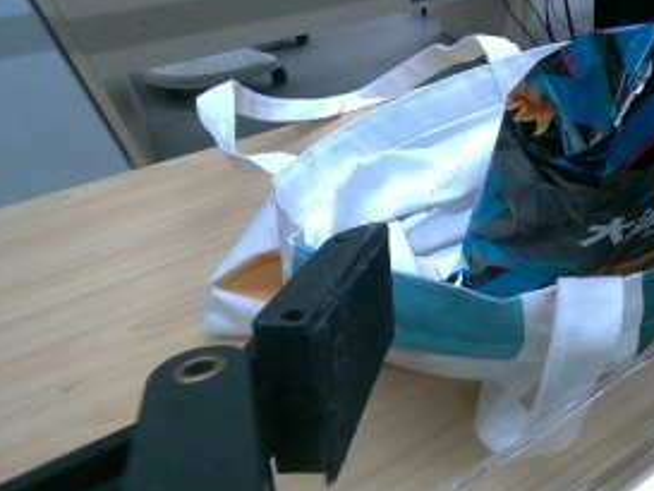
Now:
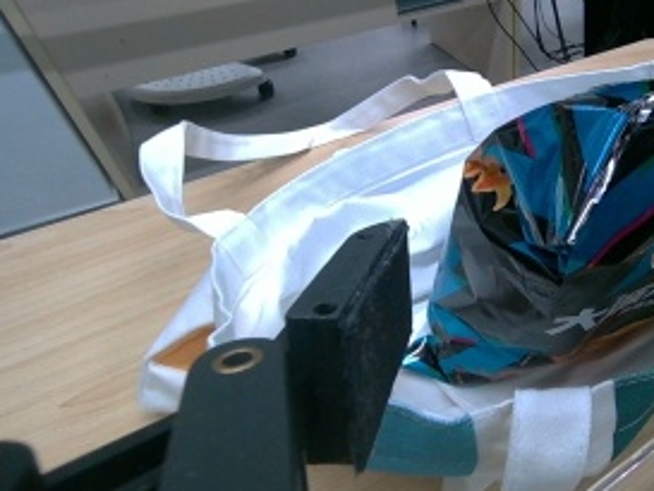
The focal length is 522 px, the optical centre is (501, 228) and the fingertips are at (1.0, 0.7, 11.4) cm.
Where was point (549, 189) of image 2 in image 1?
[592, 100]
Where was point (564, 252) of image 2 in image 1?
[602, 156]
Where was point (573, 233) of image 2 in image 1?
[613, 135]
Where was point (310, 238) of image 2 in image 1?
[353, 182]
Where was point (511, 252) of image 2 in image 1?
[552, 167]
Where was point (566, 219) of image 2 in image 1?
[608, 119]
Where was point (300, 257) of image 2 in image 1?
[346, 197]
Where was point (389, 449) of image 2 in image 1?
[446, 330]
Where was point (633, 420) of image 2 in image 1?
out of view
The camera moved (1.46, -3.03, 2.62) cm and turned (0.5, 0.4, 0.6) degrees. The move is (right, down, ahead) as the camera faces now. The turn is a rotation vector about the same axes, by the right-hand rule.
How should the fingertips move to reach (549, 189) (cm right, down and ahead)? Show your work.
Match in image 1: (592, 100)
Lens distortion: small
Corrected for the turn = (592, 100) rotated by (-0.5, -0.4, -0.6) degrees = (587, 104)
Shift in y = 104 - 189 = -85 px
Pixels from centre = 104 - 228 = -124 px
Depth = (focal length * move down - pixels from centre * move ahead) / shift = (522 * (-3.03) - (-124) * 2.62) / (-85) = (-1581.66 - (-324.88)) / (-85) = -1256.78 / (-85) = 14.8 cm
Right of the camera = (x - centre x) * depth / focal length = (549 - 501) * 14.8 / 522 = 1.4 cm
Down from the camera = (y - centre y) * depth / focal length = (189 - 228) * 14.8 / 522 = -1.1 cm
Offset = (right, down, depth) - fingertips = (1.4, -1.1, 14.8) - (1.0, 0.7, 11.4) = (0.4, -1.8, 3.4) cm
Is that point where the fingertips would close? no
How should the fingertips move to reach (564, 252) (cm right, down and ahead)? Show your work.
Match in image 1: (602, 156)
Lens distortion: small
Corrected for the turn = (602, 156) rotated by (-0.5, -0.4, -0.6) degrees = (597, 160)
Shift in y = 160 - 252 = -92 px
Pixels from centre = 160 - 228 = -68 px
Depth = (focal length * move down - pixels from centre * move ahead) / shift = (522 * (-3.03) - (-68) * 2.62) / (-92) = (-1581.66 - (-178.16)) / (-92) = -1403.5 / (-92) = 15.3 cm
Right of the camera = (x - centre x) * depth / focal length = (564 - 501) * 15.3 / 522 = 1.8 cm
Down from the camera = (y - centre y) * depth / focal length = (252 - 228) * 15.3 / 522 = 0.7 cm
Offset = (right, down, depth) - fingertips = (1.8, 0.7, 15.3) - (1.0, 0.7, 11.4) = (0.8, 0.0, 3.9) cm
Is that point where the fingertips would close? no
